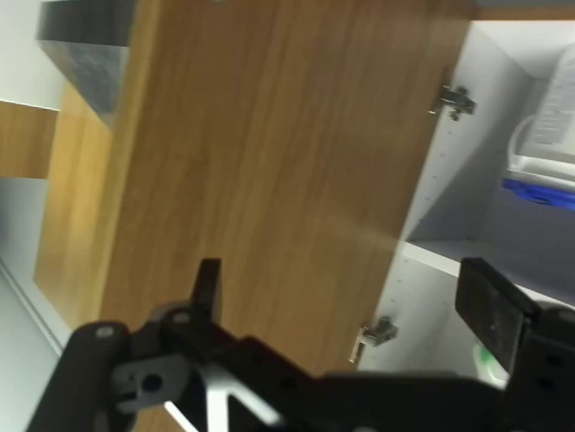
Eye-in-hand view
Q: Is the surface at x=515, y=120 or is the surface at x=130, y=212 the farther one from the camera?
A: the surface at x=515, y=120
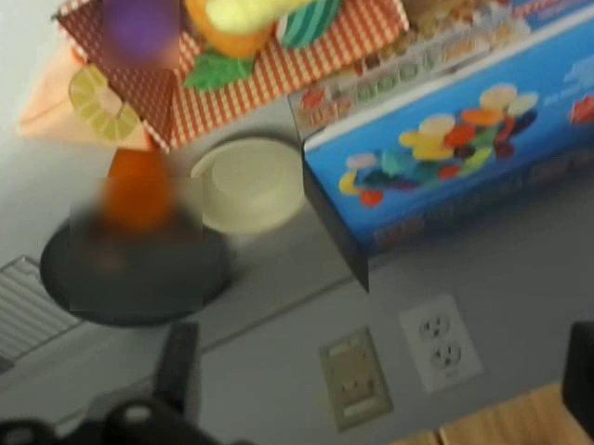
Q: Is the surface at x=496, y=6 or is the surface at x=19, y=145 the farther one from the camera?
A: the surface at x=19, y=145
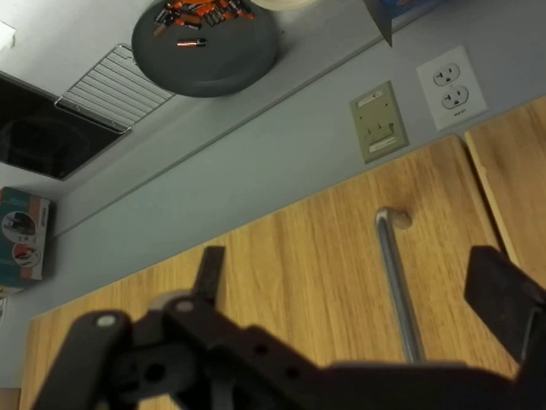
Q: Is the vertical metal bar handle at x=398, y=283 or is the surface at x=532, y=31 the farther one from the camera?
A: the surface at x=532, y=31
